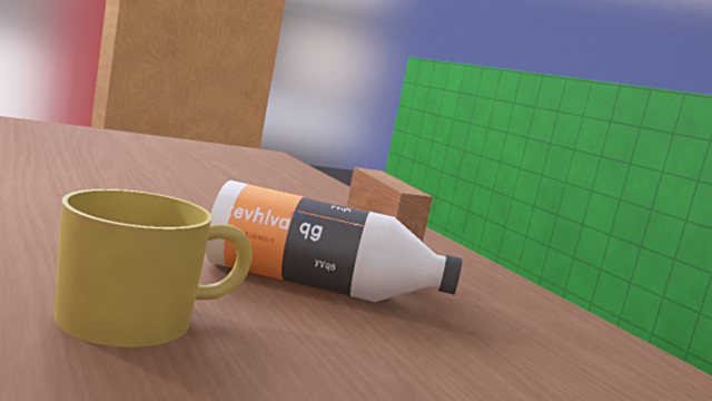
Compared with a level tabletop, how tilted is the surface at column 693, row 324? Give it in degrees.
90

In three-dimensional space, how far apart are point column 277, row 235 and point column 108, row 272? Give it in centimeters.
16.3

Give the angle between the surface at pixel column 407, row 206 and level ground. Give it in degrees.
90

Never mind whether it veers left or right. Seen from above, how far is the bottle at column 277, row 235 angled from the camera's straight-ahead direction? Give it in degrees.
84

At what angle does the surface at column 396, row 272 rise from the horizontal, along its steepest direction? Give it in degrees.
90

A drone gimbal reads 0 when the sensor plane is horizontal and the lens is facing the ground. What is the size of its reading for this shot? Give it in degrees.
79

